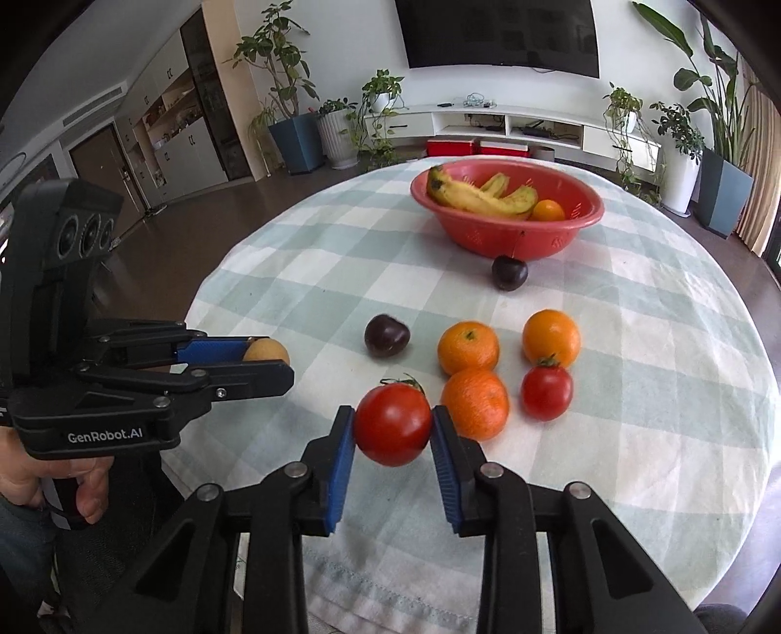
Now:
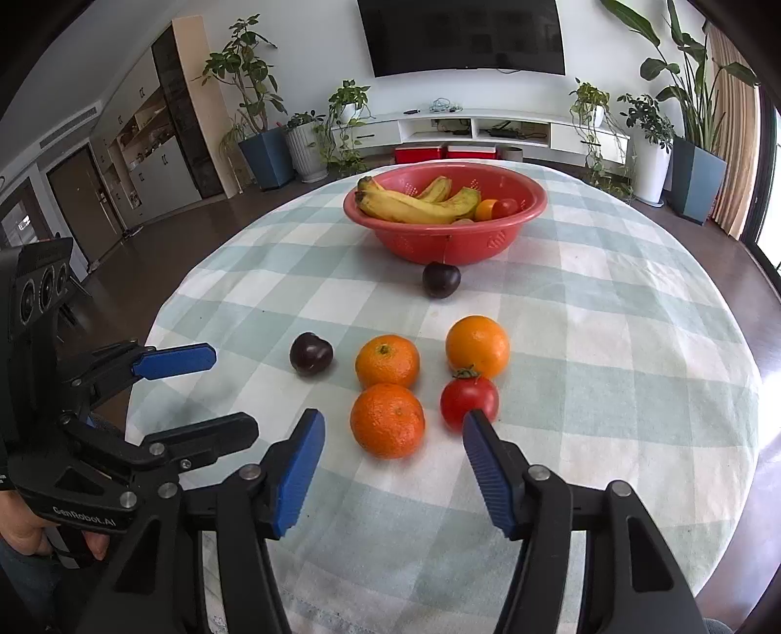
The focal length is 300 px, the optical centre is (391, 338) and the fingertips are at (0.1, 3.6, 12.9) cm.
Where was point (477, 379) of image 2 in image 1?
[558, 368]
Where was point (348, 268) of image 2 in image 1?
[411, 255]
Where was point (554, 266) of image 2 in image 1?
[606, 269]
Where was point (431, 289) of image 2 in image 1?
[501, 282]
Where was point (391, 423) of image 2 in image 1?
[486, 406]
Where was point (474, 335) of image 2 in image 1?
[551, 328]
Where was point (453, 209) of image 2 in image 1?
[514, 206]
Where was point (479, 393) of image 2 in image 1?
[558, 382]
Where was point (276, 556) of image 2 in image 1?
[354, 543]
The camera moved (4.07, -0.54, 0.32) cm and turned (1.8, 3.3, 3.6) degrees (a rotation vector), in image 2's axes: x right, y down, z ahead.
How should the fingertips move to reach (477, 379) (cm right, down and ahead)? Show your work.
Match in image 1: (558, 368)
Lens distortion: too large to triangulate
Estimated depth ≈ 14.9 cm
Right of the camera = (x - centre x) * depth / focal length = (477 - 391) * 14.9 / 300 = 4.3 cm
Down from the camera = (y - centre y) * depth / focal length = (379 - 338) * 14.9 / 300 = 2.0 cm
Offset = (right, down, depth) - fingertips = (4.3, 2.0, 14.9) - (0.1, 3.6, 12.9) = (4.2, -1.6, 2.0) cm
If I closed now, would that point be between the fingertips? no
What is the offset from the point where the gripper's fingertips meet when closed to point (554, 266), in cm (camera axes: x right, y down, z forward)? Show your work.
Match in image 1: (606, 269)
Lens distortion: too large to triangulate
Estimated depth ≈ 23.9 cm
Right of the camera ≈ 14.8 cm
Down from the camera ≈ -6.6 cm
Offset = (right, down, depth) - fingertips = (14.8, -6.6, 23.9) - (0.1, 3.6, 12.9) = (14.7, -10.2, 11.0) cm
If I closed now, would that point be between the fingertips? no
